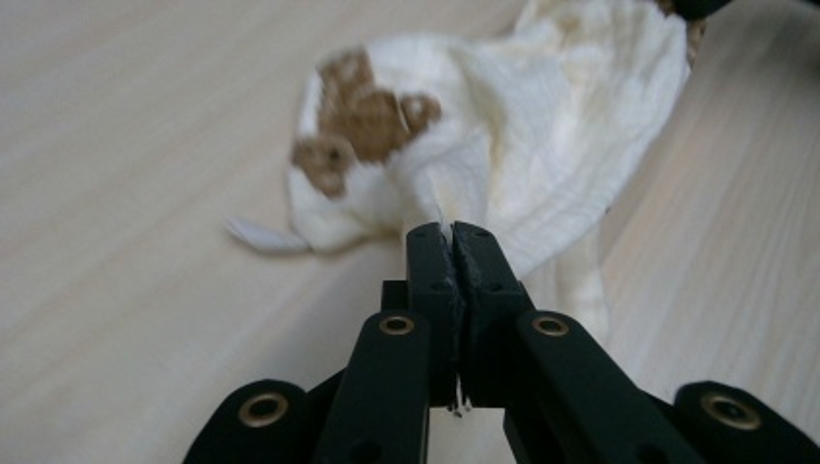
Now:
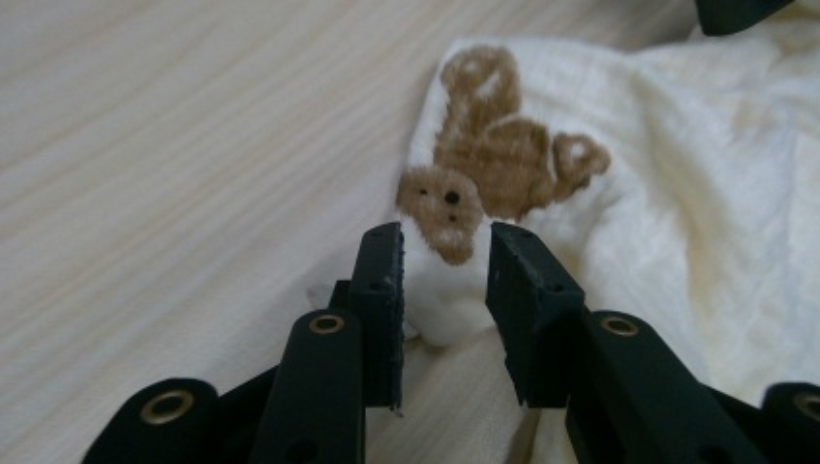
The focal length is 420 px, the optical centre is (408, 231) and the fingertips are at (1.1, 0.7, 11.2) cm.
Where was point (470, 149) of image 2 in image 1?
[344, 117]
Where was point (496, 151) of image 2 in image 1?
[363, 116]
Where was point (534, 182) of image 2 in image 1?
[394, 135]
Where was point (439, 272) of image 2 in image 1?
[323, 205]
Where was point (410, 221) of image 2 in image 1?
[302, 175]
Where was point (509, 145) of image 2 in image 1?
[372, 111]
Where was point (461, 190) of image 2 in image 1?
[339, 148]
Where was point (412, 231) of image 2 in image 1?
[304, 181]
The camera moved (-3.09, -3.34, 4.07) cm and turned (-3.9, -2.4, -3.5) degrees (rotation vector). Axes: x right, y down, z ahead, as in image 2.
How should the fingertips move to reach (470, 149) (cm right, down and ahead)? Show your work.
In image 1: (344, 117)
Lens distortion: small
Corrected for the turn = (344, 117) rotated by (3.9, 2.4, 3.5) degrees = (369, 83)
Shift in x = 369 - 470 = -101 px
Pixels from centre = 369 - 408 = -39 px
Depth = (focal length × move right - pixels from centre × move ahead) / shift = (420 × (-3.09) - (-39) × 4.07) / (-101) = (-1297.8 - (-158.73)) / (-101) = -1139.07 / (-101) = 11.3 cm
Right of the camera = (x - centre x) × depth / focal length = (470 - 408) × 11.3 / 420 = 1.7 cm
Down from the camera = (y - centre y) × depth / focal length = (149 - 231) × 11.3 / 420 = -2.2 cm
Offset = (right, down, depth) - fingertips = (1.7, -2.2, 11.3) - (1.1, 0.7, 11.2) = (0.6, -2.9, 0.1) cm
Is that point where the fingertips would close? no
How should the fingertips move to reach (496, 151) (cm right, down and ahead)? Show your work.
In image 1: (363, 116)
Lens distortion: small
Corrected for the turn = (363, 116) rotated by (3.9, 2.4, 3.5) degrees = (388, 83)
Shift in x = 388 - 496 = -108 px
Pixels from centre = 388 - 408 = -20 px
Depth = (focal length × move right - pixels from centre × move ahead) / shift = (420 × (-3.09) - (-20) × 4.07) / (-108) = (-1297.8 - (-81.4)) / (-108) = -1216.4 / (-108) = 11.3 cm
Right of the camera = (x - centre x) × depth / focal length = (496 - 408) × 11.3 / 420 = 2.4 cm
Down from the camera = (y - centre y) × depth / focal length = (151 - 231) × 11.3 / 420 = -2.2 cm
Offset = (right, down, depth) - fingertips = (2.4, -2.2, 11.3) - (1.1, 0.7, 11.2) = (1.3, -2.9, 0.1) cm
Is that point where the fingertips would close? no
